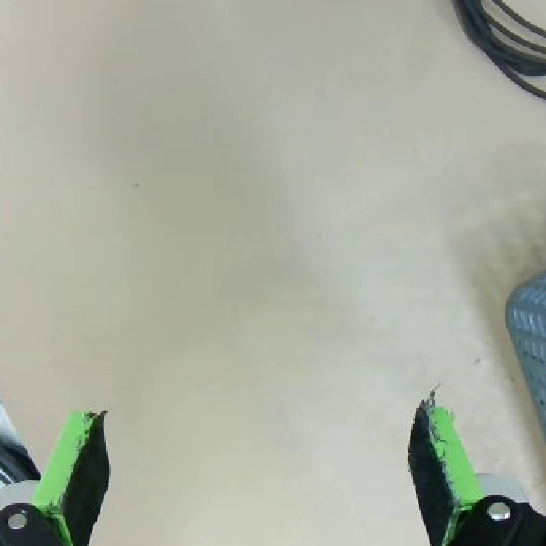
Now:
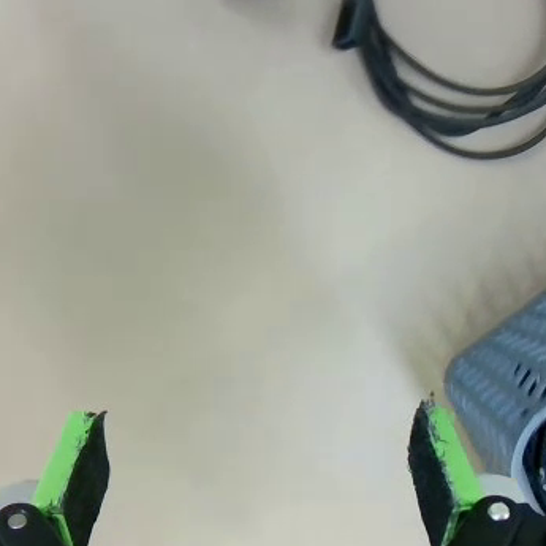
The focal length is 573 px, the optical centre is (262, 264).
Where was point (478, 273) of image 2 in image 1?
[544, 206]
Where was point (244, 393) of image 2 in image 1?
[307, 293]
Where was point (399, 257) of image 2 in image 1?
[472, 177]
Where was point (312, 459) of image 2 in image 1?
[366, 374]
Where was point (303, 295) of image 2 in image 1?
[377, 200]
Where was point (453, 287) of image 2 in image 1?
[520, 215]
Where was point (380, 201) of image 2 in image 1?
[459, 122]
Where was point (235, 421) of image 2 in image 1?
[293, 322]
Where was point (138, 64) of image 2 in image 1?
out of view
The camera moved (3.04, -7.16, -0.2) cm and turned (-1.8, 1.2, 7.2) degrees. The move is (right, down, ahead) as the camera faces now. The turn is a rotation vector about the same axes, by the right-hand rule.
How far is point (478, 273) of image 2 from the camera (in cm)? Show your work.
In image 1: (544, 206)
Lens distortion: too large to triangulate
Depth by eye ≈ 32.3 cm
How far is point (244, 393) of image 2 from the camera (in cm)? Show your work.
In image 1: (307, 293)
Lens distortion: small
Without the rotation = (307, 293) rotated by (1.8, -1.2, -7.2) degrees = (297, 270)
Parallax in y = 270 − 393 = -123 px
Pixels from centre = 270 − 264 = 6 px
Depth = (focal length × move down − pixels from centre × move ahead) / parallax = (573 × (-7.16) − 6 × (-0.2)) / (-123) = (-4102.68 − (-1.2)) / (-123) = -4101.48 / (-123) = 33.3 cm
